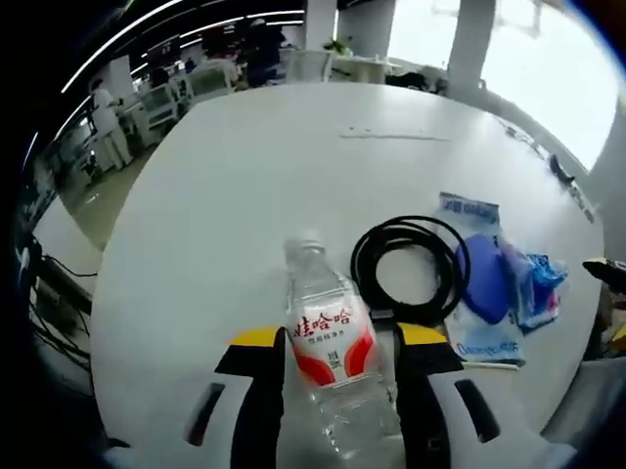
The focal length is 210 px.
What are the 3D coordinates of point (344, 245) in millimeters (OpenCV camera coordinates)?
(11, 6, 207)

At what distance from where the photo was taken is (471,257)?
0.631ft

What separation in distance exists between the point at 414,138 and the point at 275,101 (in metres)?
0.409

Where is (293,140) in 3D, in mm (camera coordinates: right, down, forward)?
(-70, -177, 335)

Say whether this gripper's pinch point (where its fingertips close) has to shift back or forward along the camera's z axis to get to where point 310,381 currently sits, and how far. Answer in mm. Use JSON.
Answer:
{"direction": "back", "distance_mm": 32}

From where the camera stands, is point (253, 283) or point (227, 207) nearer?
point (253, 283)

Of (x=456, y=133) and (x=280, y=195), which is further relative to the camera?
(x=456, y=133)

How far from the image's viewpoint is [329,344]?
10.1 centimetres

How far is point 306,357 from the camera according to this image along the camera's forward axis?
0.099 meters

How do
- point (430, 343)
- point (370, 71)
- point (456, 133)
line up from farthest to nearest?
1. point (370, 71)
2. point (456, 133)
3. point (430, 343)

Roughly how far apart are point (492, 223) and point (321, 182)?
244 mm

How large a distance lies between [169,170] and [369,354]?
1.377 ft

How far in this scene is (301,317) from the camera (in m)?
0.112

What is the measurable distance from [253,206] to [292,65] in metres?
1.847

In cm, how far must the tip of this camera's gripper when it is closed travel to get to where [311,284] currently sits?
2.5

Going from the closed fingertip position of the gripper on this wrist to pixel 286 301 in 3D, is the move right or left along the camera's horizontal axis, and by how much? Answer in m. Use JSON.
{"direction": "left", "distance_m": 0.038}

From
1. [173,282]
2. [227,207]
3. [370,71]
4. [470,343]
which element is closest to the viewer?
[470,343]

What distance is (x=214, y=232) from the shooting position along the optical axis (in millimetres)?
207

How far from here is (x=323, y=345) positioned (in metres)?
0.101

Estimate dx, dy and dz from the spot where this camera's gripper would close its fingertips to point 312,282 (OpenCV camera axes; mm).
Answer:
(-11, -23, 3)

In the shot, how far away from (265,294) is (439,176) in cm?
30.8

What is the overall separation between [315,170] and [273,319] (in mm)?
204

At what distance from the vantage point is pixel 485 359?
0.380 ft

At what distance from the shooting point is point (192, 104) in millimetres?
1436

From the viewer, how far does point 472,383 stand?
0.044 m

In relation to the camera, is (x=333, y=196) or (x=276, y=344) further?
(x=333, y=196)

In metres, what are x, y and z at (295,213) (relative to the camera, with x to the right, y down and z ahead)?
(-0.042, -0.029, 0.228)
